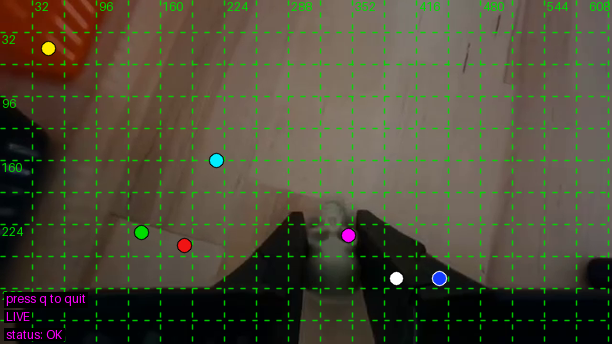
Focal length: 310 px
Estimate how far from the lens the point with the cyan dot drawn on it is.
115 mm
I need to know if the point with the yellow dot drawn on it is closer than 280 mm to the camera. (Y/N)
Y
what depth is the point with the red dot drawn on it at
108 mm
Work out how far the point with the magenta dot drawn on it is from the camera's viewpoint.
96 mm
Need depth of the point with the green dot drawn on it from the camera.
109 mm
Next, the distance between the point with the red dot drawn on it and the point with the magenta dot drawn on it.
58 mm
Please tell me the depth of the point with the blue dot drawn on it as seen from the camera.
62 mm
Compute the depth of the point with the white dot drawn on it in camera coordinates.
69 mm
